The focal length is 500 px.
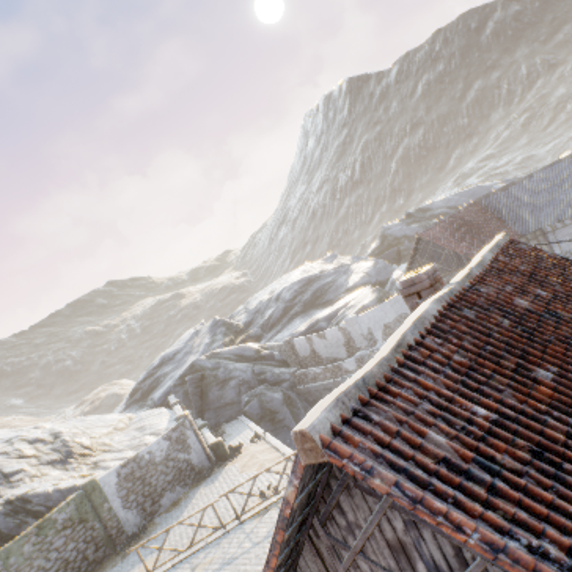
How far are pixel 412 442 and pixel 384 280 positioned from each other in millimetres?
40790

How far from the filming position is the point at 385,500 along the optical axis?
470 cm

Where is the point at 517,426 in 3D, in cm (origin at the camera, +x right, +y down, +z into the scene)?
(228, 141, 485)

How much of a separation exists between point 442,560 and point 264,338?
3879 cm

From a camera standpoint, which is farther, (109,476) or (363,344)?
(363,344)

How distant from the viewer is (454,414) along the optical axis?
482 centimetres

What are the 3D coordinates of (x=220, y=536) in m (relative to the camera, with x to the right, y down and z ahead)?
(-2.32, 9.00, 17.13)

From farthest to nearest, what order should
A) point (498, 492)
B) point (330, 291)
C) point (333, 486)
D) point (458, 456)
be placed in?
point (330, 291) → point (333, 486) → point (458, 456) → point (498, 492)

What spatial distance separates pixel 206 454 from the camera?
25.3 meters

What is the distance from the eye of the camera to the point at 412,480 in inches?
155

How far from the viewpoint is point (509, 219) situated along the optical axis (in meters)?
32.2

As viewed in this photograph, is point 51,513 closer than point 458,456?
No

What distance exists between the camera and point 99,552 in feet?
65.4

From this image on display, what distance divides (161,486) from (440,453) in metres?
21.6

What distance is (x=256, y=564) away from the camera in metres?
14.2

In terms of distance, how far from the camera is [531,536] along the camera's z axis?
366cm

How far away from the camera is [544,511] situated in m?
3.84

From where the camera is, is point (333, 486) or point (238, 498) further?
point (238, 498)

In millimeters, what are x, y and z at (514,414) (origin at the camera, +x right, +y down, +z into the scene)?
(2283, 1305, 4933)

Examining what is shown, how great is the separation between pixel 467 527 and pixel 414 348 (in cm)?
239

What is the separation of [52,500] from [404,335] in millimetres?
21603

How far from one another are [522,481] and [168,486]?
22098mm

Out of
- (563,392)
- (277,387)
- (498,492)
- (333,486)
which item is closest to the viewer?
(498,492)
